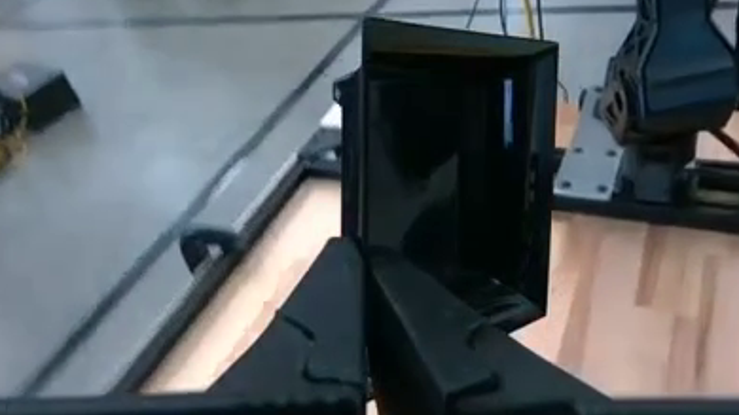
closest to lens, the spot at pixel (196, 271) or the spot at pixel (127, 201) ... The spot at pixel (196, 271)
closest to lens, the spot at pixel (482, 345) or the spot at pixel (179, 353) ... The spot at pixel (482, 345)
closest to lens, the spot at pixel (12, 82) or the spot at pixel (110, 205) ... The spot at pixel (110, 205)
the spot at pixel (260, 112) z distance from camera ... 8.8 ft
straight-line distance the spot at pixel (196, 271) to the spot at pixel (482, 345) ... 2.0 ft
